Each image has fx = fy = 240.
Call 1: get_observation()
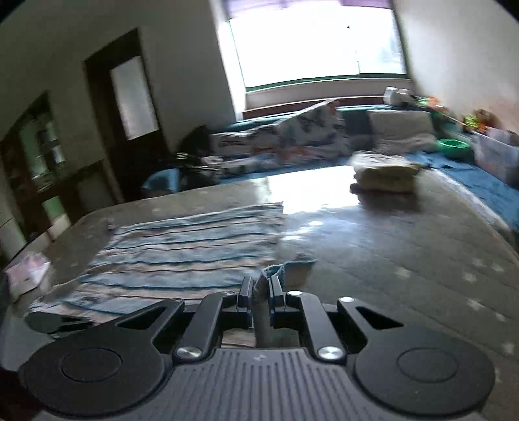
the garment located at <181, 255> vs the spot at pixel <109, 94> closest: The garment located at <181, 255>.
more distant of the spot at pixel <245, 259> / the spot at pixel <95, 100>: The spot at pixel <95, 100>.
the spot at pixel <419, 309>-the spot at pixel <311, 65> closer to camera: The spot at pixel <419, 309>.
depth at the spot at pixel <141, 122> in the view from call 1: 2.60 meters.
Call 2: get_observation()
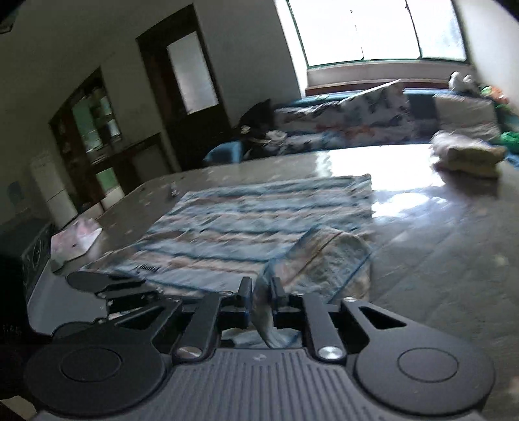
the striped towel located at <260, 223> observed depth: 0.37 meters.
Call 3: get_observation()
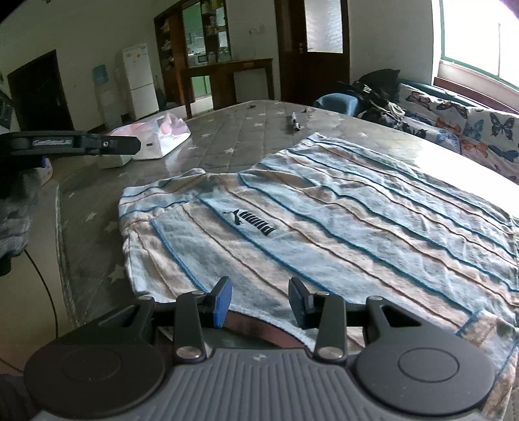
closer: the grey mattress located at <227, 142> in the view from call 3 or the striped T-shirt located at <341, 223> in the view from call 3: The striped T-shirt.
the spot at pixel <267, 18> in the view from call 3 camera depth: 2.09 meters.
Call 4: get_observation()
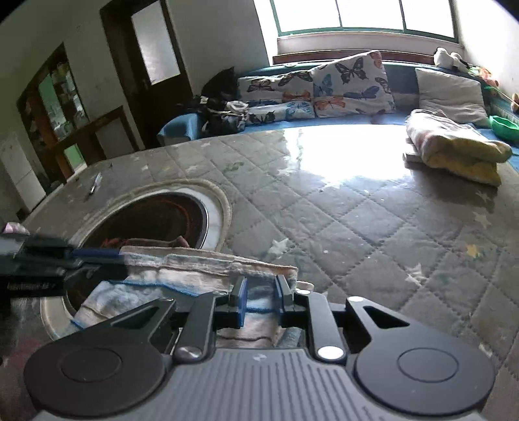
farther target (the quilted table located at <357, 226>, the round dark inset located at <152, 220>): The round dark inset.
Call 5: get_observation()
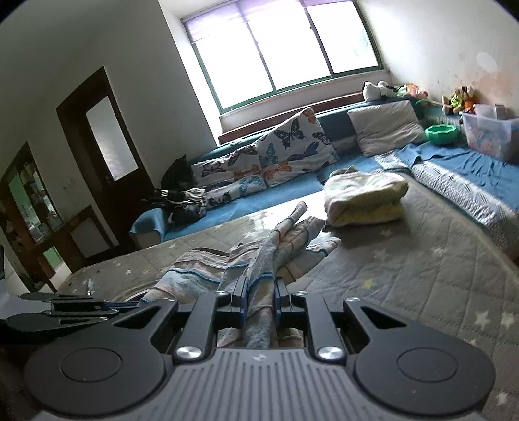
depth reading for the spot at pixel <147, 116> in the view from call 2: 2.68 meters.
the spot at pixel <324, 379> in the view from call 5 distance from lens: 0.05 meters.
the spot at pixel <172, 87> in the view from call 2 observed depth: 2.61 meters.
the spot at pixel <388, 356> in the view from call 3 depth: 0.05 meters.
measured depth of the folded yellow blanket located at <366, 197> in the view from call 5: 0.39 meters.
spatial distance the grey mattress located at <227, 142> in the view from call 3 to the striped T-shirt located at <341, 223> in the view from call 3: 0.30 meters.
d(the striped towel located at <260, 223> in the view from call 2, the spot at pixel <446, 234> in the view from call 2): 0.27 meters.
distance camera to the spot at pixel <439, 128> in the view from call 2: 1.45 meters.
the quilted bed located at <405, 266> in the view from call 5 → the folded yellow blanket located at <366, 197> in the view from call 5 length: 0.14 meters.
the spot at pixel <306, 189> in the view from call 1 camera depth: 0.54 meters.
